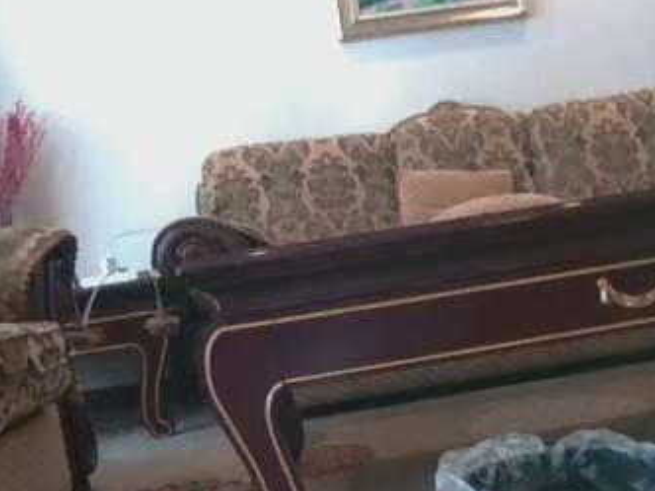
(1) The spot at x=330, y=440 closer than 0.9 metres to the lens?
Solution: No
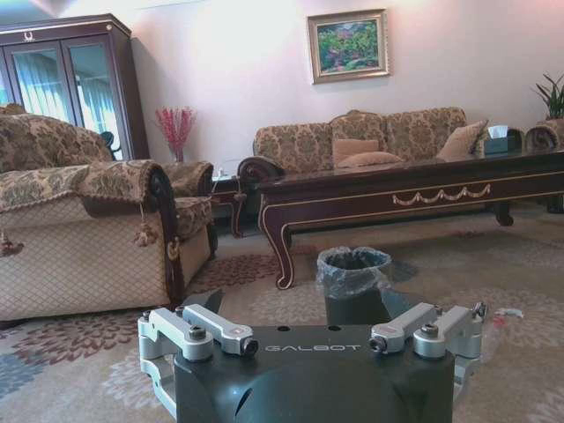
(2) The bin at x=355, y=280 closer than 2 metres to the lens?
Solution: Yes
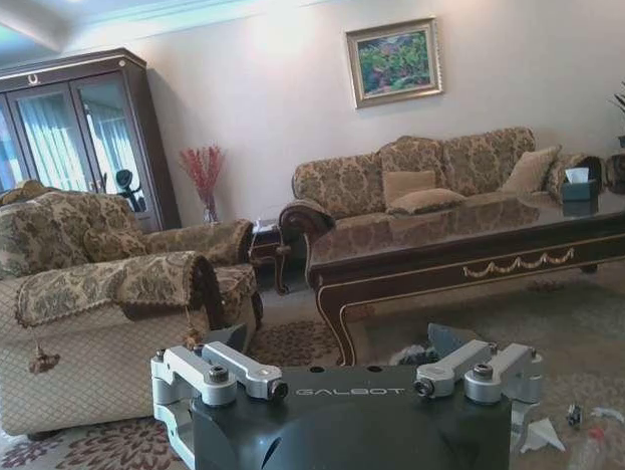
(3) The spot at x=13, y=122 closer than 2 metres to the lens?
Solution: No
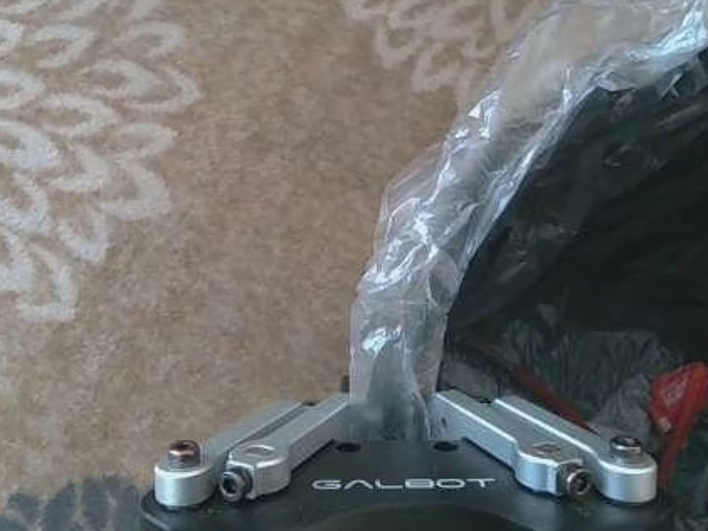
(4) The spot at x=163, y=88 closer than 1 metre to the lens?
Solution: Yes
